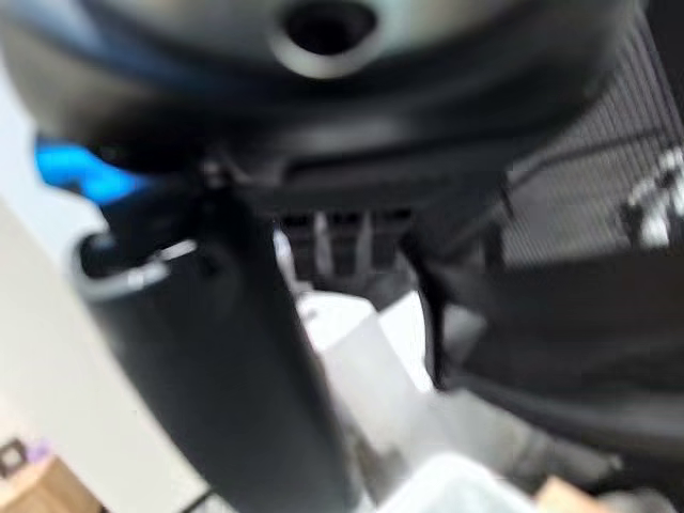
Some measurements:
(1) How far is pixel [216, 381] from where the picture was taken? I need it in inches.
Solution: ~3.0 inches
(2) How far back from the lens is pixel [302, 366]? I need it in inches.
Solution: ~3.7 inches
(3) Please tell me the depth of pixel [439, 170] as seen from the camera. I need it in inches.
Solution: ~2.4 inches
